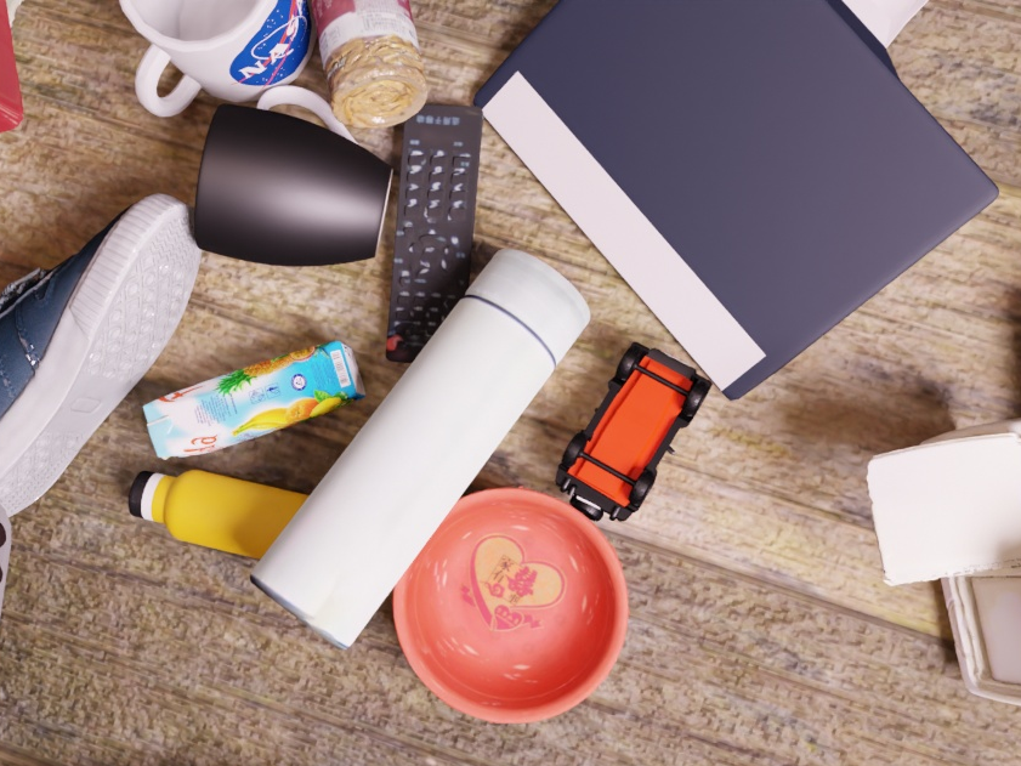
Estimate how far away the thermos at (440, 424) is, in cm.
60.3
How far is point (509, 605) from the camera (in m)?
0.611
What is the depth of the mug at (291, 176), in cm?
64.1
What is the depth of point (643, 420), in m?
0.597
